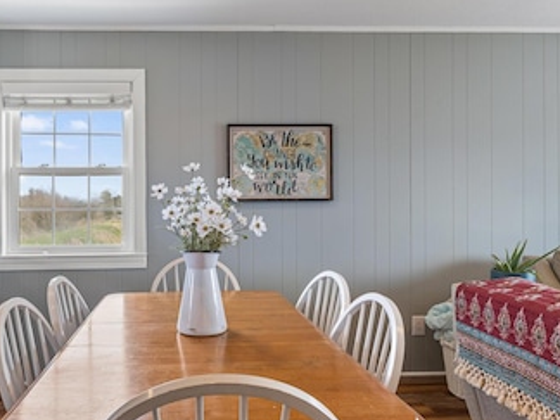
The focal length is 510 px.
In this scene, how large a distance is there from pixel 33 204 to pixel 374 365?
2.49 metres

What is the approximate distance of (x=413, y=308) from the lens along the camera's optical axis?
3.58m

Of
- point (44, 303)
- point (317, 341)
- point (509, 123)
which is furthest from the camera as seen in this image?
point (509, 123)

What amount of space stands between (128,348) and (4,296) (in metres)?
2.00

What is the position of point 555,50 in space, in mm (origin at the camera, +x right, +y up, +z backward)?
(1822, 1071, -3778)

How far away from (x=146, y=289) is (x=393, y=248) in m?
1.66

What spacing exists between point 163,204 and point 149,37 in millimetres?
1099

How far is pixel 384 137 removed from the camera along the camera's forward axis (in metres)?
3.56

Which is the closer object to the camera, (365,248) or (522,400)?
(522,400)

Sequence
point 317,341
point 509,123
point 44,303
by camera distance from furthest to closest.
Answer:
1. point 509,123
2. point 44,303
3. point 317,341

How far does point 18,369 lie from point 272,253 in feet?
6.88

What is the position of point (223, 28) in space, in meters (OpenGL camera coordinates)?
(-0.38, 1.18, -3.32)

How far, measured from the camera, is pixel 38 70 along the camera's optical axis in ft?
10.2

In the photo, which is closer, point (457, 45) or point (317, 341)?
point (317, 341)

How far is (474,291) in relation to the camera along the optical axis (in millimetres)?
2267

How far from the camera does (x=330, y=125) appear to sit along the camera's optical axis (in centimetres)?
347

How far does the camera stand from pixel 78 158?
10.6 feet

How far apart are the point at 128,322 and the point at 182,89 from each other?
6.18ft

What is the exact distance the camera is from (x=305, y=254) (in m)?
3.44

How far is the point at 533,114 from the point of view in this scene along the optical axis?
12.3 ft

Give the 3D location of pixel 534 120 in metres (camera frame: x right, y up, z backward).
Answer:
(1.68, 0.60, -3.75)

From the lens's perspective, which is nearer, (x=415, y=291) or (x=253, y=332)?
(x=253, y=332)

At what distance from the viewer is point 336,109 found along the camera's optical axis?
3.49 metres
